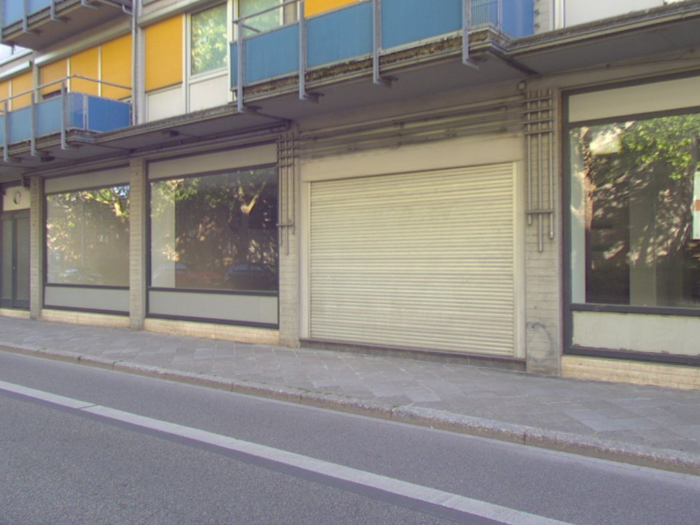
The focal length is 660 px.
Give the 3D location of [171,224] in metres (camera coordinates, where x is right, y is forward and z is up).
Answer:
(-3.69, 13.21, 0.76)

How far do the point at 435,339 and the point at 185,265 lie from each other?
11323mm

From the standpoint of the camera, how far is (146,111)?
1277 centimetres

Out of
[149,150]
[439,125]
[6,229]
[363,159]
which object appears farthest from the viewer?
[6,229]

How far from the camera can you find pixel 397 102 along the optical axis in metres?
9.35

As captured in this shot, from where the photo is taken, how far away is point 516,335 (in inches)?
337

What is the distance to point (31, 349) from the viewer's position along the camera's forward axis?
10910 millimetres

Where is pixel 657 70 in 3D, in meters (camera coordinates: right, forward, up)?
(3.35, 7.69, 2.06)

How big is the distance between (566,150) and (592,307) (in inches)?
71.7

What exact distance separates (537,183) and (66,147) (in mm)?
8440

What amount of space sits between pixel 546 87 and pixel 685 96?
1448 millimetres

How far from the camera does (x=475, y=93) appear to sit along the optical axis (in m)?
8.72

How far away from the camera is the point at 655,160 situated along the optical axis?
1245 cm

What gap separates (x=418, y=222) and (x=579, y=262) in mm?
2100

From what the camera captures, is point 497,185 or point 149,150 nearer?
point 497,185

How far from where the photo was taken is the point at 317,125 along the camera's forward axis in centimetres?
1014

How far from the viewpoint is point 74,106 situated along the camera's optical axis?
11642 millimetres

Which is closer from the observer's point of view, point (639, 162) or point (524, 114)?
point (524, 114)

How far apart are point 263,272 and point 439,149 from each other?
43.5 feet

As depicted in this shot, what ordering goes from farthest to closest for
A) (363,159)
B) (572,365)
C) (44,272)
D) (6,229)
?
(6,229)
(44,272)
(363,159)
(572,365)

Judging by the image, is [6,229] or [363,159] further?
[6,229]

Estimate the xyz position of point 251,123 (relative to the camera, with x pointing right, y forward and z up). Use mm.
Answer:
(-1591, 10451, 2190)

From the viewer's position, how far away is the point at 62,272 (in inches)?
607
